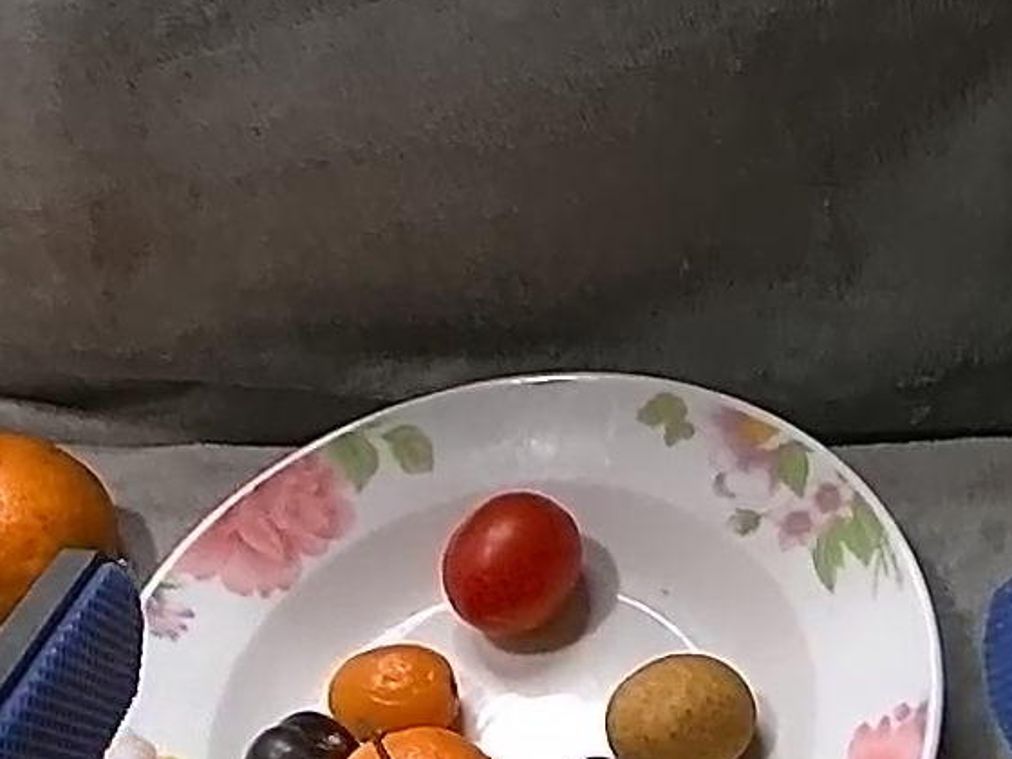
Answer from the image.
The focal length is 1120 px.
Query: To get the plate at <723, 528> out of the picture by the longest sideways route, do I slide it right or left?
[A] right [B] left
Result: B
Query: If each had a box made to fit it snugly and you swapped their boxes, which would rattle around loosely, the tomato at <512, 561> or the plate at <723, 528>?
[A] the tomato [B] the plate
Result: A
